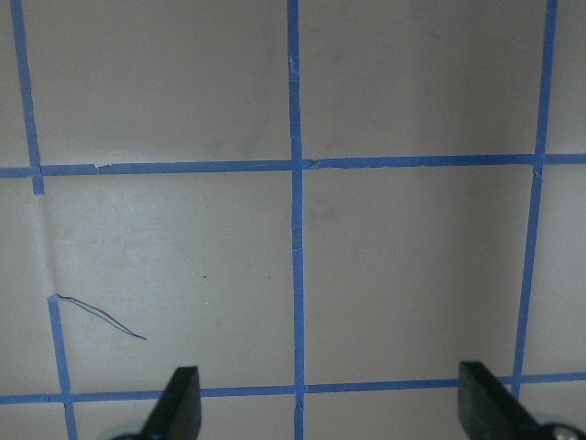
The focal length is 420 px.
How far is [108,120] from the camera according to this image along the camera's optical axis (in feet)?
1.28

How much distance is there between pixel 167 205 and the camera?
410mm

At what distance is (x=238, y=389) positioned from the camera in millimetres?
454

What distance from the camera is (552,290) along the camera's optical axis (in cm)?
44.6

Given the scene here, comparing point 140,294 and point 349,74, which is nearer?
point 349,74

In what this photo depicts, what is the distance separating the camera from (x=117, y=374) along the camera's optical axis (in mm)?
443

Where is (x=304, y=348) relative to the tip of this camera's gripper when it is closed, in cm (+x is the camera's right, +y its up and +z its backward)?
(-0.5, -7.9, -28.8)

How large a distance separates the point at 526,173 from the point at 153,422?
0.42 m

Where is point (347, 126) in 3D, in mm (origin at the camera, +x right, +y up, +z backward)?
(47, 87, -403)

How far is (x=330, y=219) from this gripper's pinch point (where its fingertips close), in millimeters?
268

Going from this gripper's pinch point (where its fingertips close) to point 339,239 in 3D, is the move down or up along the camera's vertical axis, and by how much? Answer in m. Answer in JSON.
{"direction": "up", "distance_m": 0.037}

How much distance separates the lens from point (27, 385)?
1.446 feet

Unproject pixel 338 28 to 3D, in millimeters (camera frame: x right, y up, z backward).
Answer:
(36, 171, -385)

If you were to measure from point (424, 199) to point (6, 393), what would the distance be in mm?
478

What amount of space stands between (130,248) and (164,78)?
0.17 metres

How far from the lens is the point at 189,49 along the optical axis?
38.2cm

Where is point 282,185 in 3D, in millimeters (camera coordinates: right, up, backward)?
(-16, 31, -411)

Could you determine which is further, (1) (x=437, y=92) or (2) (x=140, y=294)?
(2) (x=140, y=294)

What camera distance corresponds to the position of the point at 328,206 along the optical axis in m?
0.42

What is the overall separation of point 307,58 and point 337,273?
0.21 m

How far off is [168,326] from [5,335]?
6.47 inches

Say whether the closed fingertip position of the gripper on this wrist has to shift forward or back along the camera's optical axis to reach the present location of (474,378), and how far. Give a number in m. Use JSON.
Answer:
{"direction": "back", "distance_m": 0.027}

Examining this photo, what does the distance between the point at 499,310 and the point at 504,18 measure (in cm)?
28.9

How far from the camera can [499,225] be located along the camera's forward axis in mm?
429
